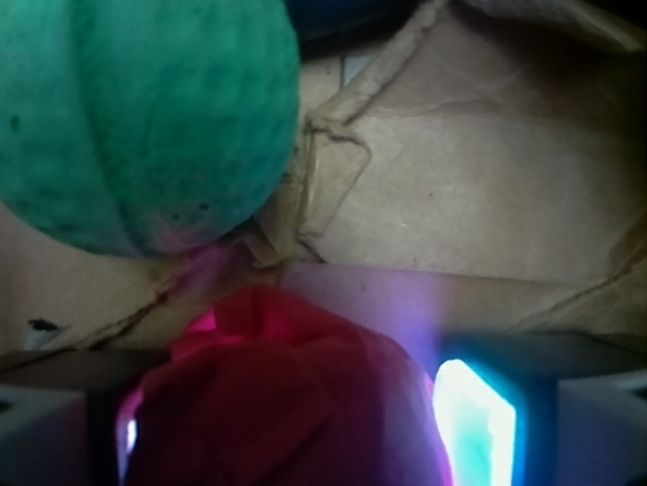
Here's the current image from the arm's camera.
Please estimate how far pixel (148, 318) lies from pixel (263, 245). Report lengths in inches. 1.0
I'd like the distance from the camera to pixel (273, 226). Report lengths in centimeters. 6.0
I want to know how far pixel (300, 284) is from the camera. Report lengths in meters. 0.061
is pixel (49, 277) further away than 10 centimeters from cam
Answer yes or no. No.
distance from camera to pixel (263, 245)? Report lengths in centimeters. 6.0
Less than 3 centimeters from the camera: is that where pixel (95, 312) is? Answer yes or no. No.
